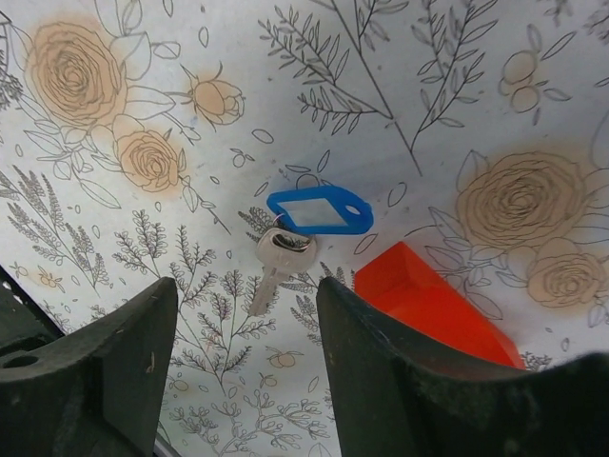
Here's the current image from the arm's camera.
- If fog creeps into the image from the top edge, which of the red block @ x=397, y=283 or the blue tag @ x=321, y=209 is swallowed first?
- The blue tag
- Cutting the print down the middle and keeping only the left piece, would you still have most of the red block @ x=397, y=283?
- No
